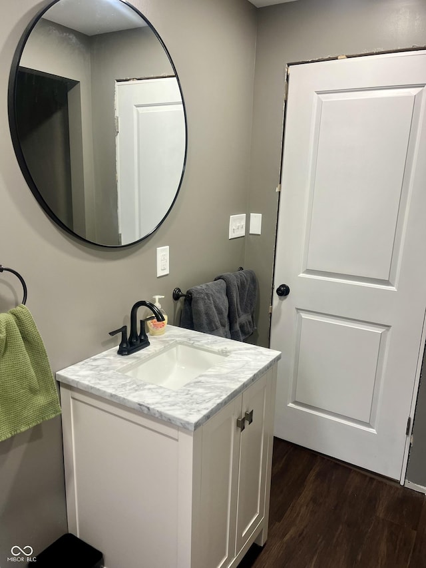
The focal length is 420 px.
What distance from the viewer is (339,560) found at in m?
1.73

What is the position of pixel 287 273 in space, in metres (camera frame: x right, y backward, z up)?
(0.41, -2.34, 0.06)

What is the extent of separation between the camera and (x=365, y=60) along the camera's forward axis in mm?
1936

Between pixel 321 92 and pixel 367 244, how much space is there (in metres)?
0.78

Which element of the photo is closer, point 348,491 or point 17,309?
point 17,309

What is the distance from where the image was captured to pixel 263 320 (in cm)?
248

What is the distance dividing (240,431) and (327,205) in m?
1.26

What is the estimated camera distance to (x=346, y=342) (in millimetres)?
2229

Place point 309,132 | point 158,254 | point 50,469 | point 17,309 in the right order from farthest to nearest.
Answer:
point 309,132, point 158,254, point 50,469, point 17,309

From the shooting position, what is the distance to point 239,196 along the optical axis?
2314mm

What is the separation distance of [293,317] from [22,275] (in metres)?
1.52

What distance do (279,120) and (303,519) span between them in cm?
197

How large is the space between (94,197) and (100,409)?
2.37ft

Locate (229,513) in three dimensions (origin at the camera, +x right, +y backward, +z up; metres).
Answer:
(0.06, -1.47, -0.81)

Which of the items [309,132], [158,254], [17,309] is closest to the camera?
[17,309]

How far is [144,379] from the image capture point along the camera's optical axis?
159cm

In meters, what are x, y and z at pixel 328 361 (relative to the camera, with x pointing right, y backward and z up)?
(0.63, -2.29, -0.42)

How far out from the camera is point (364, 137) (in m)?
2.00

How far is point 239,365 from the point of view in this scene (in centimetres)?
150

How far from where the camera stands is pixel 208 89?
6.34 feet

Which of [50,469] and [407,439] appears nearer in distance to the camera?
[50,469]

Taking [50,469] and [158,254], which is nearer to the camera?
[50,469]

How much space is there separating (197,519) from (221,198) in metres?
1.47
